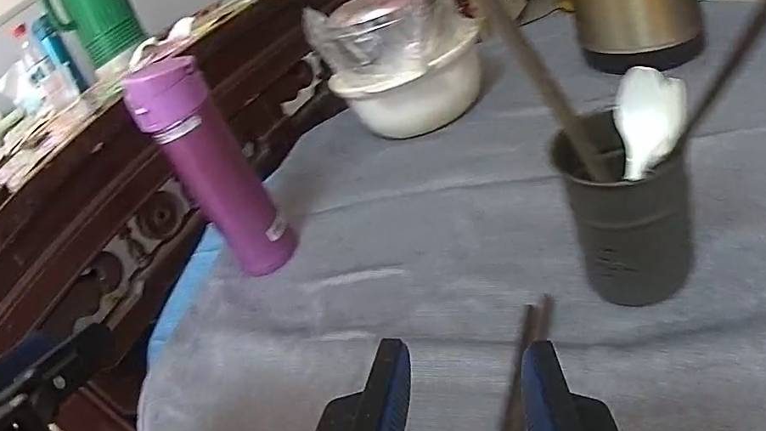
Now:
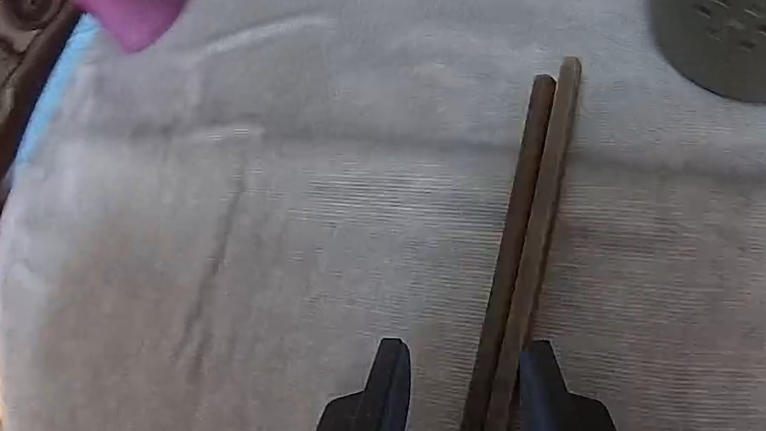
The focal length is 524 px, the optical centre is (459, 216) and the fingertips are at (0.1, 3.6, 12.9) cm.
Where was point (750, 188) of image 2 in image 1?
[631, 348]
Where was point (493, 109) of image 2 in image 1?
[502, 323]
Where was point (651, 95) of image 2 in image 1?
[584, 309]
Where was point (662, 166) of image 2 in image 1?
[586, 344]
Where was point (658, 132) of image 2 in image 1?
[586, 327]
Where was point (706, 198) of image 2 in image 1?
[605, 356]
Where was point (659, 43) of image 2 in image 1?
[589, 282]
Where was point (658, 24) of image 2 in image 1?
[585, 271]
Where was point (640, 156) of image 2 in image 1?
[576, 341]
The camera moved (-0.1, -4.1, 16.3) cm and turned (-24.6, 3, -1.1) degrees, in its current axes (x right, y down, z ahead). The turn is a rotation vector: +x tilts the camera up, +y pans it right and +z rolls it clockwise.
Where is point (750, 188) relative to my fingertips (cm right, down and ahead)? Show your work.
Match in image 1: (631, 348)
Lens distortion: too large to triangulate
Depth by eye ≈ 14.1 cm
Right of the camera ≈ 8.8 cm
Down from the camera ≈ -0.9 cm
From the fingertips = (right, down, depth) - fingertips = (8.8, -0.9, 14.1) - (0.1, 3.6, 12.9) = (8.7, -4.5, 1.2) cm
Would closing now pinch that exact spot? no
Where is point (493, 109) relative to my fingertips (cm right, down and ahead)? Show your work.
Match in image 1: (502, 323)
Lens distortion: too large to triangulate
Depth by eye ≈ 18.0 cm
Right of the camera = (x - centre x) · depth / focal length = (493 - 459) · 18.0 / 524 = 1.2 cm
Down from the camera = (y - centre y) · depth / focal length = (109 - 216) · 18.0 / 524 = -3.7 cm
From the fingertips = (right, down, depth) - fingertips = (1.2, -3.7, 18.0) - (0.1, 3.6, 12.9) = (1.1, -7.3, 5.1) cm
Would closing now pinch that exact spot? no
